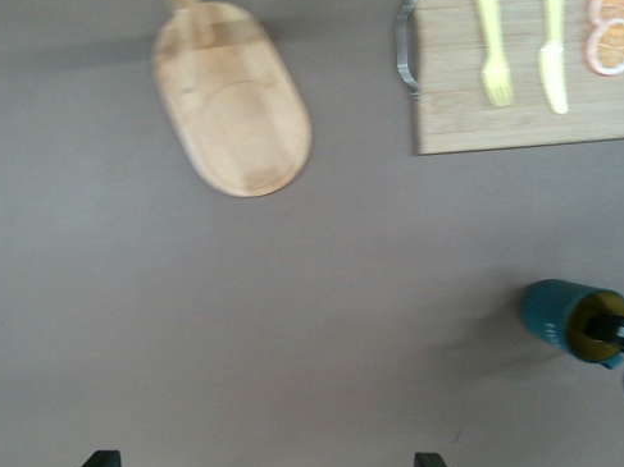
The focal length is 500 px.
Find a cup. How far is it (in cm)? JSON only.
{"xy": [558, 307], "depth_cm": 54.0}
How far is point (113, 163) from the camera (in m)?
0.57
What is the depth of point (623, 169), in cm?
59.8
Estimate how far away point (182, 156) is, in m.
0.57
